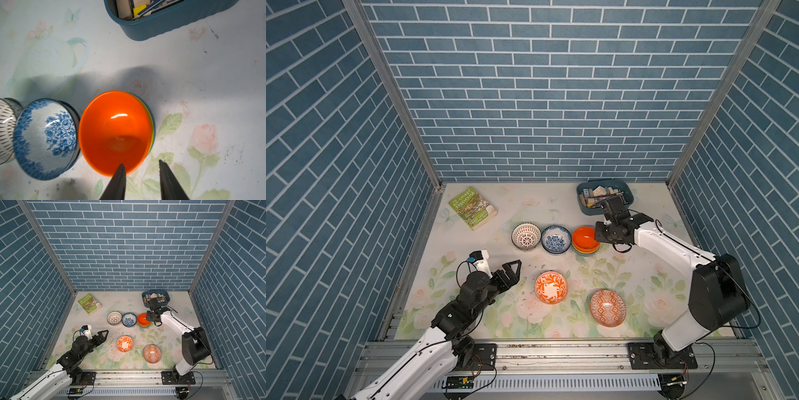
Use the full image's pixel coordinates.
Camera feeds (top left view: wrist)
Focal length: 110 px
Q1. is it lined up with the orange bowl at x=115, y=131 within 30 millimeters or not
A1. no

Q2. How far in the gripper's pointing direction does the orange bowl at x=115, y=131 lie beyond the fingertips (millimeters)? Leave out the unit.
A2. 90

